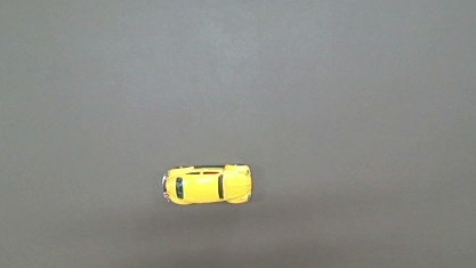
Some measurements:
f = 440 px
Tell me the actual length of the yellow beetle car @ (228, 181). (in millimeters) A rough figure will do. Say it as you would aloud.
One hundred nine millimetres
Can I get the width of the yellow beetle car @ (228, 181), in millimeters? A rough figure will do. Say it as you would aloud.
Forty-four millimetres
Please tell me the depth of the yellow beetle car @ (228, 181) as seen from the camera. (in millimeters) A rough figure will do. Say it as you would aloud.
Five hundred thirty-one millimetres
